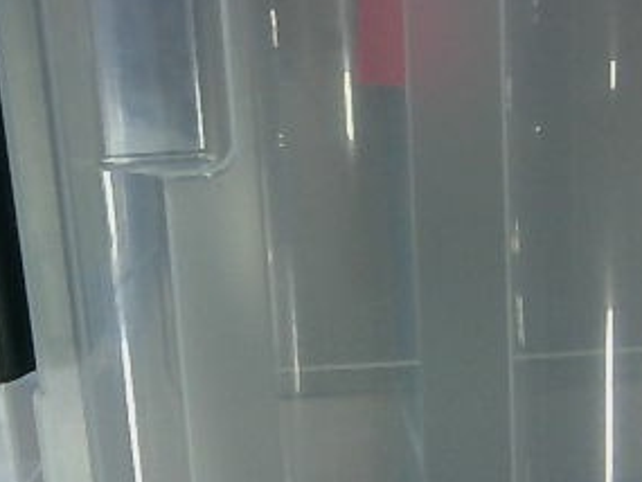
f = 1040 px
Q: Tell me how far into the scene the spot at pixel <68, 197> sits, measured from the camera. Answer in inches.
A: 10.2 in, roughly.
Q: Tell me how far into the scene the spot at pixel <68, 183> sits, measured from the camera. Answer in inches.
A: 10.2 in, roughly.
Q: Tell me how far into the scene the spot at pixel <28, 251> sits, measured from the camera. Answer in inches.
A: 10.2 in, roughly.
